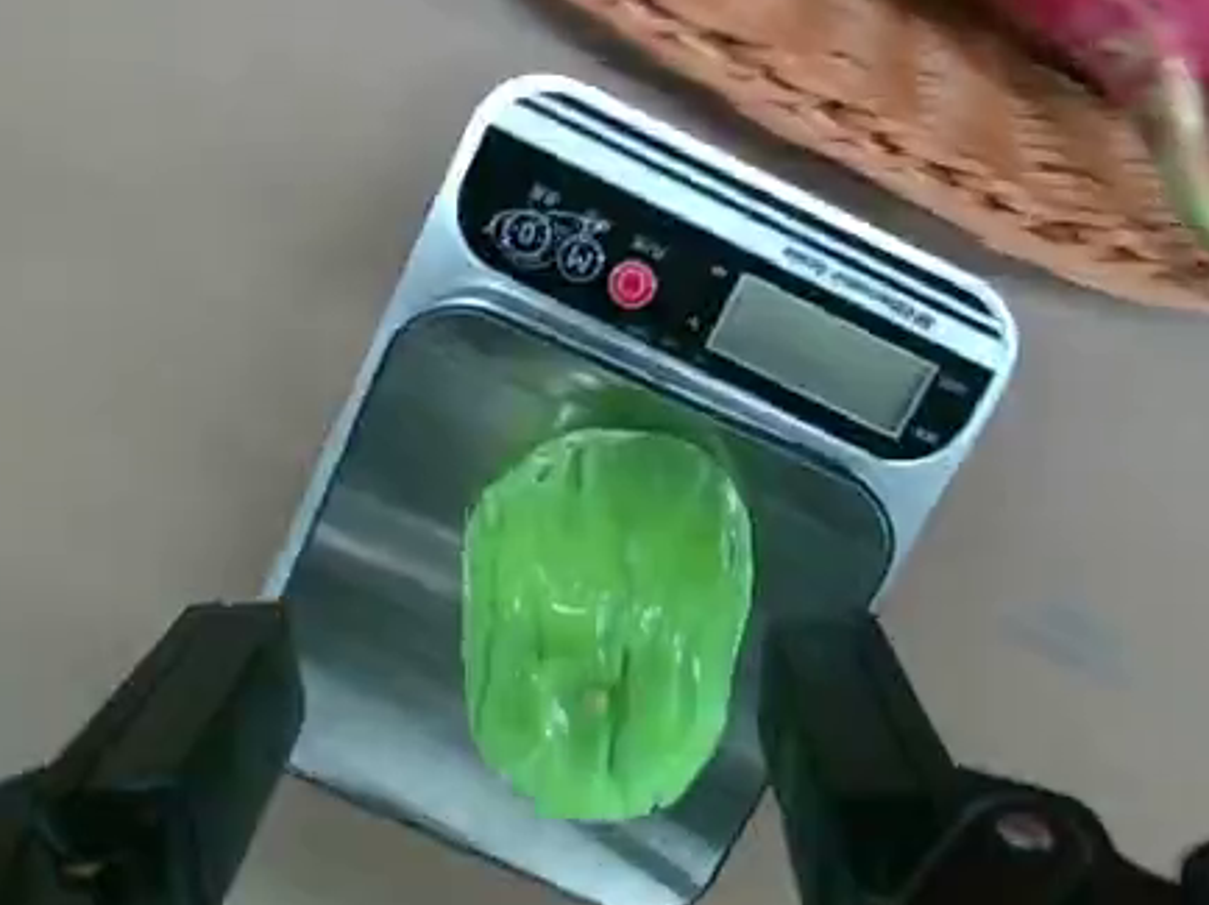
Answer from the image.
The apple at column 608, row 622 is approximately 58 mm in width.
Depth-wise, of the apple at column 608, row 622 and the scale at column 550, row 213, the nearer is the apple.
